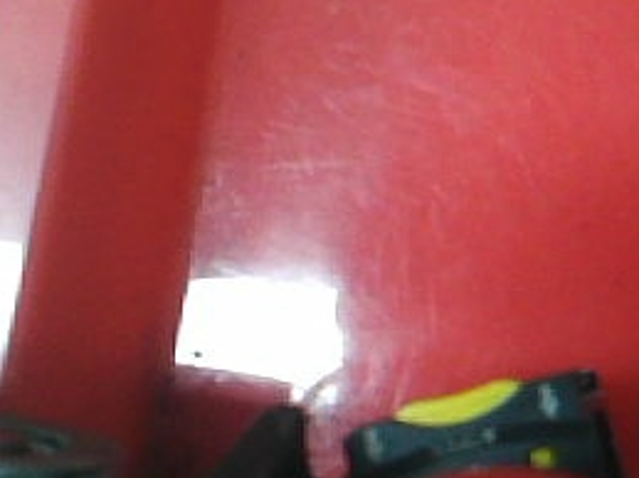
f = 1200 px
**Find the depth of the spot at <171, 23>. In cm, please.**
18.6 cm

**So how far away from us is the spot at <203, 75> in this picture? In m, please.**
0.191 m

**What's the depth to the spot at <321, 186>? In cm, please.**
18.8 cm

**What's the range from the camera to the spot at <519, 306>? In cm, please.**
18.2 cm

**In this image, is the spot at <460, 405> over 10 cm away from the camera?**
yes

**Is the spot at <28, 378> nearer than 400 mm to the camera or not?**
yes

